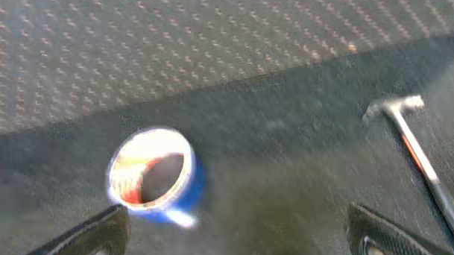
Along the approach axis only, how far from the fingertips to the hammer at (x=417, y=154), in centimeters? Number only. 14.0
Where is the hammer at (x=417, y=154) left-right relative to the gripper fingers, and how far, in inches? right 7.2
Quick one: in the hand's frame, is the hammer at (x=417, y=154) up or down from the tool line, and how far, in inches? down 2.5
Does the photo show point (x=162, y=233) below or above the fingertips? below
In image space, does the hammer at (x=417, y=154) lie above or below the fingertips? above
